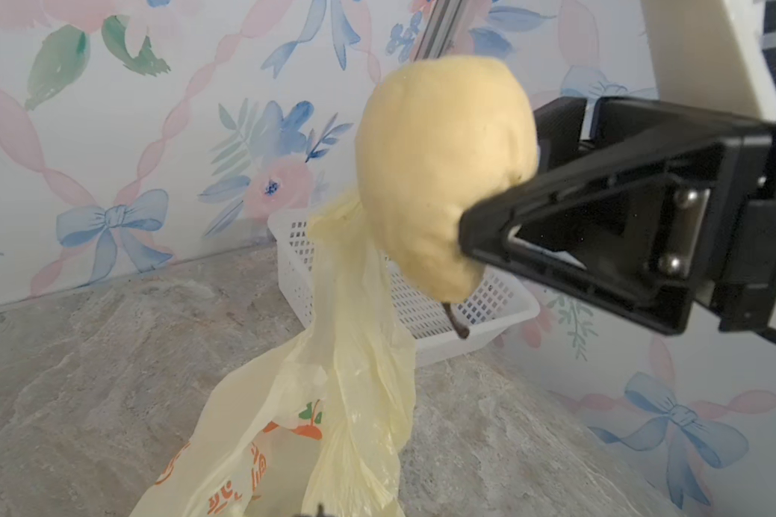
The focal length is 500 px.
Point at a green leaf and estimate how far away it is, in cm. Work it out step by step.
Location: (64, 54)
Edges: (40, 104), (76, 28)
Span in pixels = sqrt((76 - 40)**2 + (104 - 28)**2) = 84 px
Actual span ~ 8.0 cm
Distance = focal length * actual span / span in pixels = 500 * 8.0 / 84 = 47.6 cm
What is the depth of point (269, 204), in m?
0.814
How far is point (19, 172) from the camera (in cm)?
53.1
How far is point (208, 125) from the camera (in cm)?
65.5
